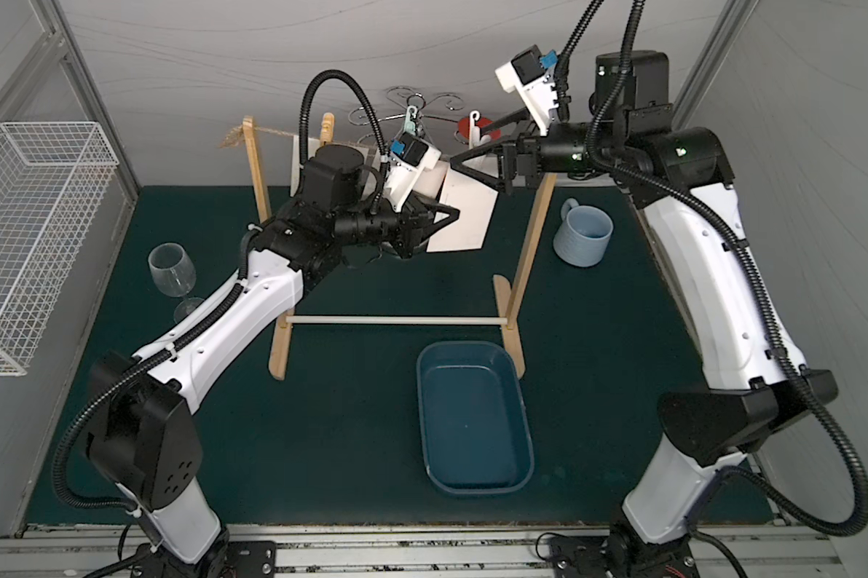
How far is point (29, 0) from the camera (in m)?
0.888
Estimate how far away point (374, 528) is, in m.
0.797
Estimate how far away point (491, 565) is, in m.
0.765
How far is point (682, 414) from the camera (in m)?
0.511
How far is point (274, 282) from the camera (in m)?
0.546
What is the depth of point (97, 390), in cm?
45.6
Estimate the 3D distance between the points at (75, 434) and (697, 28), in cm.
114.4
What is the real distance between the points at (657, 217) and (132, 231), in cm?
102.9
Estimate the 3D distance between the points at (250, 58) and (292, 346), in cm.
54.6
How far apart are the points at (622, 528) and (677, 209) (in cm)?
44.2
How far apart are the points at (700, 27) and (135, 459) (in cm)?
112.8
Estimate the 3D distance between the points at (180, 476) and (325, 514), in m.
0.391
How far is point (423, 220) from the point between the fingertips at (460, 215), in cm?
9.8
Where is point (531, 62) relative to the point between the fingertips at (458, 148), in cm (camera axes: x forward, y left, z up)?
-10.1, -6.2, 7.5
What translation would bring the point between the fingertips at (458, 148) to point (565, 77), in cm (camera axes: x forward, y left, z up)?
-9.0, -10.2, 6.3
